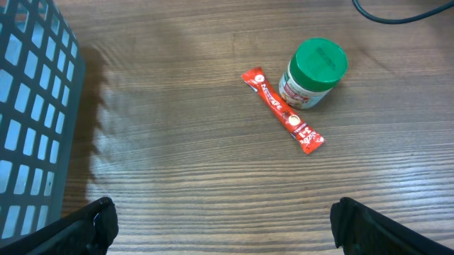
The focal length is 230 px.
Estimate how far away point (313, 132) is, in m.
0.326
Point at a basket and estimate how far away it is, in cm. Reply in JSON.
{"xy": [41, 60], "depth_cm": 24.1}
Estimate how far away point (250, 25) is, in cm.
40.0
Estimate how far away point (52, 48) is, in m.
0.261
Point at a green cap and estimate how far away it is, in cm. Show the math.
Position in the image: (319, 63)
Opposite edges: (303, 87), (333, 42)
Apparent size = sqrt((333 - 303)^2 + (87 - 42)^2) = 54 px
Physical size ≈ 6.9 cm
Depth = focal length * physical size / apparent size = 230 * 6.9 / 54 = 29.4 cm
